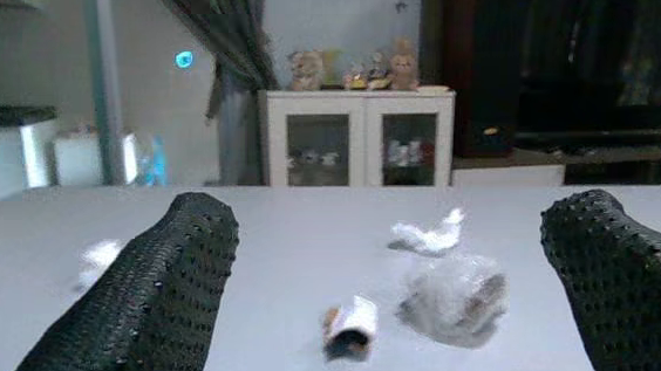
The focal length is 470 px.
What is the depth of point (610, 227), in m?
0.08
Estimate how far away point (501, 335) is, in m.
0.38
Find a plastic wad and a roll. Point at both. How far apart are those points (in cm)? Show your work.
Plastic wad: at (454, 301), depth: about 39.3 cm
Roll: at (351, 327), depth: about 37.5 cm
Gap across the image: about 8.7 cm
Depth gap = 39.3 - 37.5 = 1.8 cm
Total distance = sqrt(gap across the image^2 + depth gap^2) = sqrt(8.7^2 + 1.8^2) = 8.9 cm
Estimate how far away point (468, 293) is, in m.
0.39
